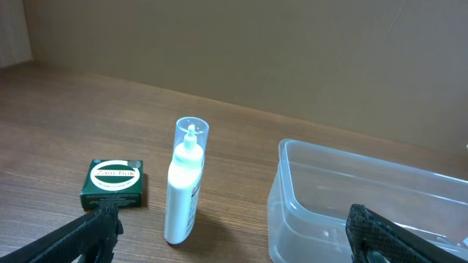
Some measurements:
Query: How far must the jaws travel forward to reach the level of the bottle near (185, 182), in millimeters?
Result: roughly 98 millimeters
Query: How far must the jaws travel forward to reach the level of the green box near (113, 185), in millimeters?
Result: roughly 150 millimeters
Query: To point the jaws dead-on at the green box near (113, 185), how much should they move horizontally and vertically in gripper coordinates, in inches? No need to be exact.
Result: left: 6 inches; down: 4 inches
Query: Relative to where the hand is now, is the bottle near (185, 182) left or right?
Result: left
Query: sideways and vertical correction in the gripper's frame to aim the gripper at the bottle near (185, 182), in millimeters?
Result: left: 42 millimeters; down: 59 millimeters
